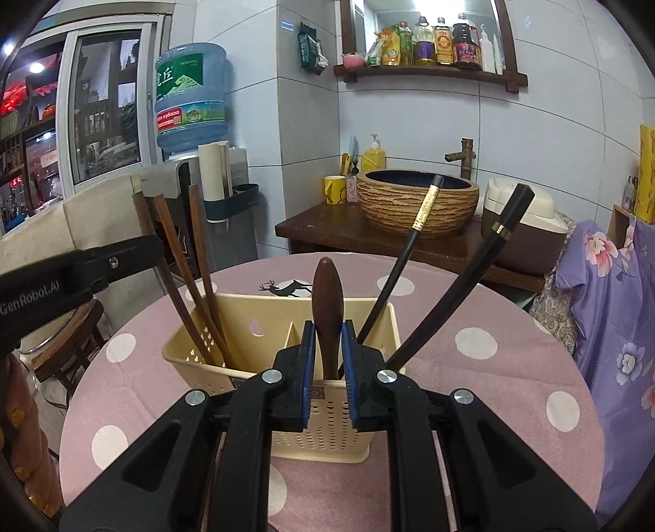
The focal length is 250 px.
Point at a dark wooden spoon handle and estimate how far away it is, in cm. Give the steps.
Position in the image: (327, 303)
Opposite edges: (312, 318), (343, 318)
Apparent size = 343 - 312 = 31 px
Physical size ~ 1.5 cm
Depth = focal length * physical size / apparent size = 250 * 1.5 / 31 = 12.1 cm
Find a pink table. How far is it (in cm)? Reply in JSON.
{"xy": [498, 385], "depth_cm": 23.9}
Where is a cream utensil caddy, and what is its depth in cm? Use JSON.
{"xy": [245, 327], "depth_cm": 18.8}
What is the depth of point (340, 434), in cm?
15.0
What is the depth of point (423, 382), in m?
0.265
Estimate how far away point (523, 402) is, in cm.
20.6
